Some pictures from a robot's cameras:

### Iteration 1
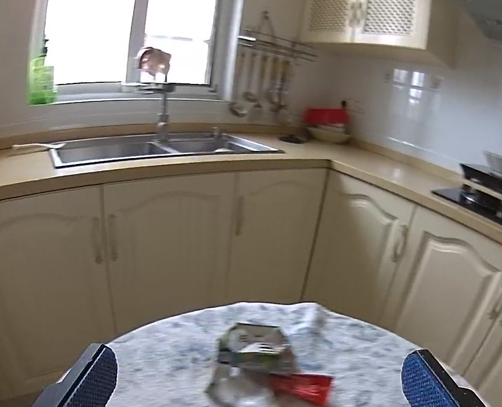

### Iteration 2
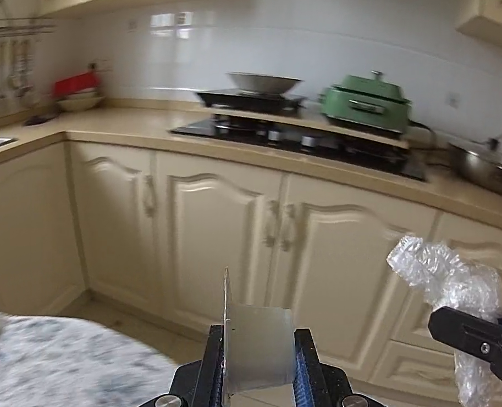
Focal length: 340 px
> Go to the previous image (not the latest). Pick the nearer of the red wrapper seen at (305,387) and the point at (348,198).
red wrapper seen at (305,387)
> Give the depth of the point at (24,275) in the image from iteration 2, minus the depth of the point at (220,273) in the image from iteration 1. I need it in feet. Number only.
-1.0
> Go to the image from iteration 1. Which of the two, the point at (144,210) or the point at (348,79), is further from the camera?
point at (348,79)
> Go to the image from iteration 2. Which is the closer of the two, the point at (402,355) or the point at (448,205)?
point at (448,205)
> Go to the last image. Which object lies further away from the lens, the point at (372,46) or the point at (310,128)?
point at (372,46)
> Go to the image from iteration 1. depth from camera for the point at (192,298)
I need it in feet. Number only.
4.3
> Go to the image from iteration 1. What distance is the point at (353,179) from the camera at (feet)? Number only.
4.6
